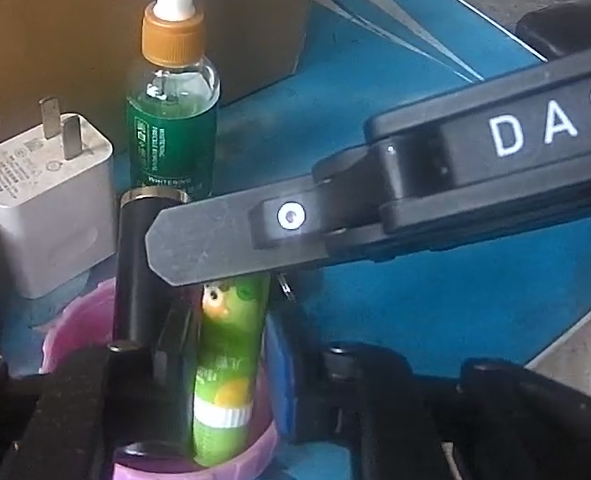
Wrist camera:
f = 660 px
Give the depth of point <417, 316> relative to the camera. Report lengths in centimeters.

The depth is 23.6 centimeters.

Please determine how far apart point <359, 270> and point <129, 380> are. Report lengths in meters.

About 0.156 meters.

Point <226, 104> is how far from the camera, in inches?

Maybe 11.7 inches.

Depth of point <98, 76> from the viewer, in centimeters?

Roughly 22.7 centimeters.

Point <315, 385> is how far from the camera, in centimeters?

Close to 10.3 centimeters.

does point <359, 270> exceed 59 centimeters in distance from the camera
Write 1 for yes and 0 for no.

0

